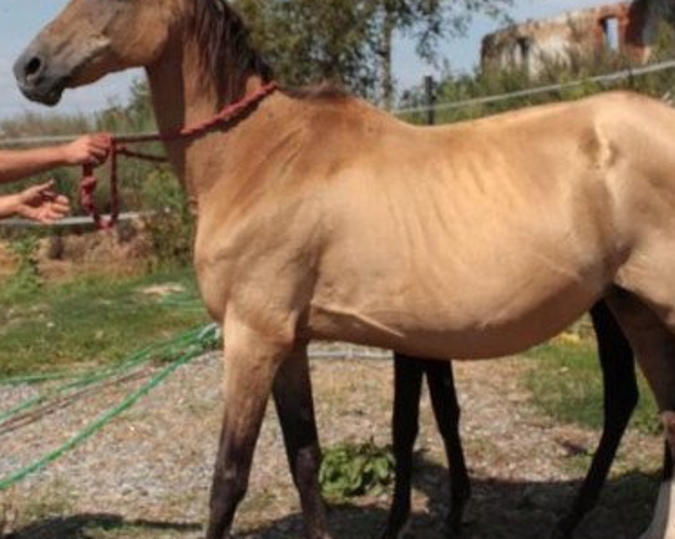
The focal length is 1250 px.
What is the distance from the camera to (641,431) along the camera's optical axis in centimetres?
644

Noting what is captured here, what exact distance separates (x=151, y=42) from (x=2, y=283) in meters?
10.6

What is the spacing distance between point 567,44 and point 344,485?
827 inches

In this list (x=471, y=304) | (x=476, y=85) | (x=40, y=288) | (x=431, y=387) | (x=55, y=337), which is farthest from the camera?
(x=476, y=85)

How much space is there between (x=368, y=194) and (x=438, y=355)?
0.61 meters

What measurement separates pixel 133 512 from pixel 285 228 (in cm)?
199

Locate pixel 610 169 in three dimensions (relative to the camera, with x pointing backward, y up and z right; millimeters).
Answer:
(-4179, 340, 925)

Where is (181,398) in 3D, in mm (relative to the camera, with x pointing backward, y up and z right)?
(-7364, -757, -908)

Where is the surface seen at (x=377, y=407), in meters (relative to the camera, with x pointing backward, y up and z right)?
(-7.00, -0.78, 0.22)

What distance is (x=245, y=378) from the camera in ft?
13.9

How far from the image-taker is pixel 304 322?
4.29 metres

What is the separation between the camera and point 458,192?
4.24 m

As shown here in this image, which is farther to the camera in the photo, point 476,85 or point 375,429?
point 476,85

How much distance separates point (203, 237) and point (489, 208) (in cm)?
99

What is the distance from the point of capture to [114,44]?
4.33 metres

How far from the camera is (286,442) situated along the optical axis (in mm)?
4631

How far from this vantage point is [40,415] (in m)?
7.46

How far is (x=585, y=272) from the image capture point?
419cm

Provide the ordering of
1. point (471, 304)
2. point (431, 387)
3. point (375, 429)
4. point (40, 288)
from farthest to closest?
point (40, 288) → point (375, 429) → point (431, 387) → point (471, 304)

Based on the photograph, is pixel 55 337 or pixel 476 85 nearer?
pixel 55 337

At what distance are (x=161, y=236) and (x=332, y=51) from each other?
258 inches

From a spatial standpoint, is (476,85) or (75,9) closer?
(75,9)

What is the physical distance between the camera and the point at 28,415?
24.5ft
